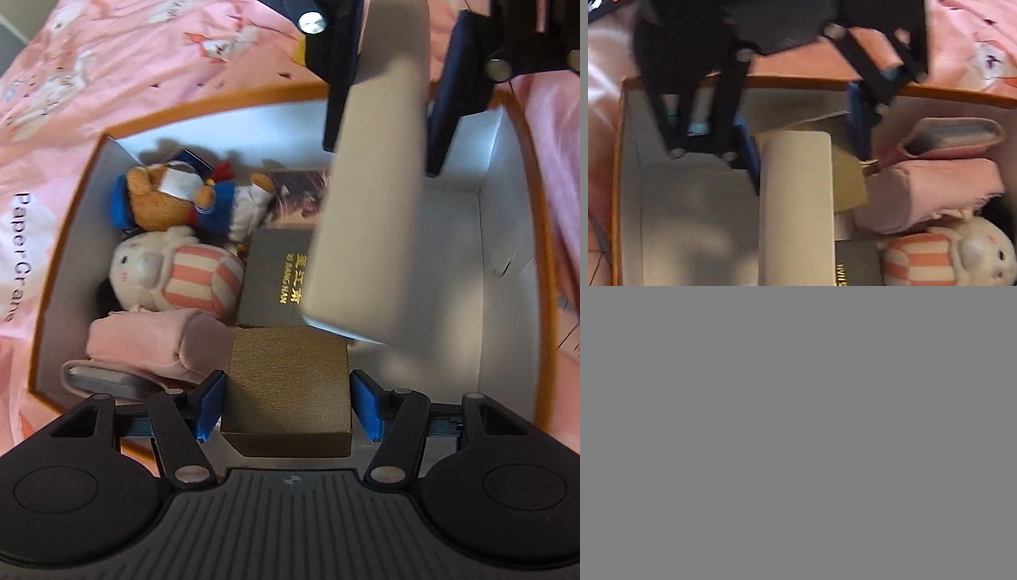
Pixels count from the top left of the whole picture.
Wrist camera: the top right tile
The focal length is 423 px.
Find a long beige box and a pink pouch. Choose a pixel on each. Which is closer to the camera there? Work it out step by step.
Long beige box: at (798, 226), depth ≈ 14.0 cm
Pink pouch: at (933, 192), depth ≈ 28.0 cm
Comparison: 14.0 < 28.0
Closer: long beige box
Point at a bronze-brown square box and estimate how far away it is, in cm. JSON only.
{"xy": [852, 180], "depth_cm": 25.1}
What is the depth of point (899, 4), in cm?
16.8
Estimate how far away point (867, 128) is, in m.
0.23
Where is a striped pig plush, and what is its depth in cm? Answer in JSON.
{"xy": [950, 265], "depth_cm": 29.3}
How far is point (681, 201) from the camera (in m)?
0.32
